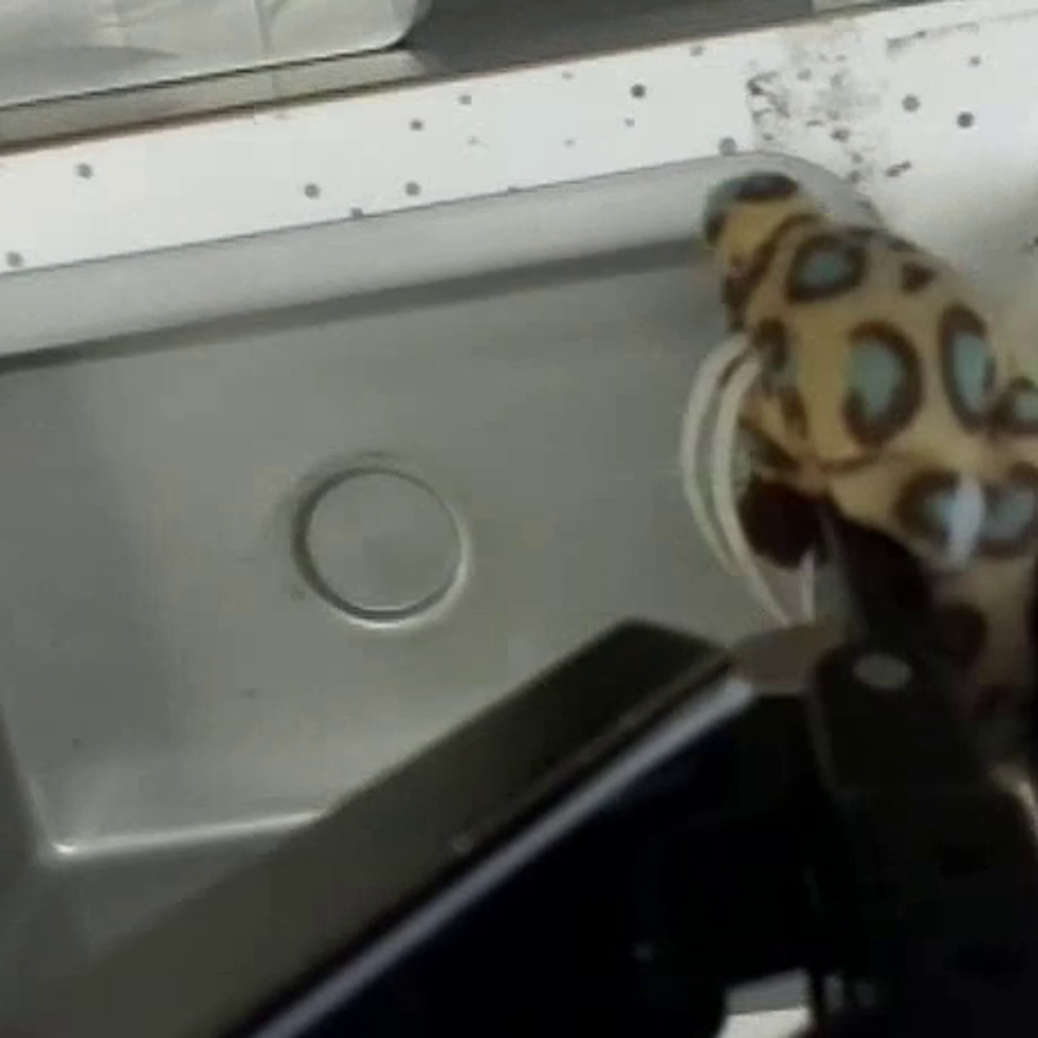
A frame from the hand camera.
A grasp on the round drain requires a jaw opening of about 4.2 centimeters.
